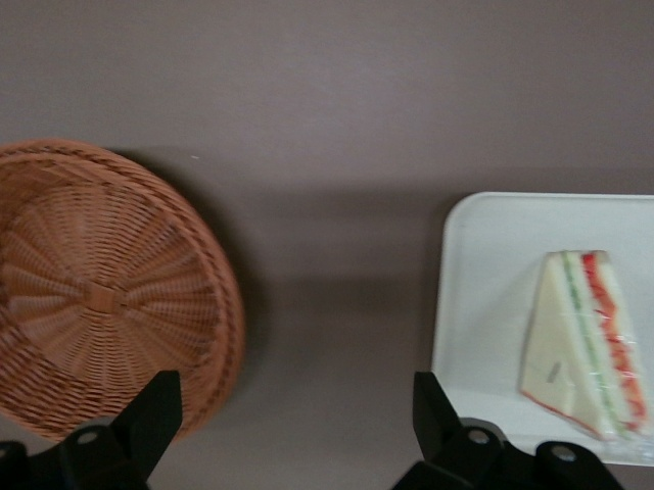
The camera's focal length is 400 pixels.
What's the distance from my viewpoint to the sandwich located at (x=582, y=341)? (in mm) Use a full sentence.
The sandwich located at (x=582, y=341) appears at a camera distance of 305 millimetres.
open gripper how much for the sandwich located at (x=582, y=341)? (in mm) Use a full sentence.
The estimated width of the sandwich located at (x=582, y=341) is 95 millimetres.
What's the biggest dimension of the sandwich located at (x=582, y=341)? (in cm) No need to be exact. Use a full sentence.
End to end, the sandwich located at (x=582, y=341) spans about 15 centimetres.
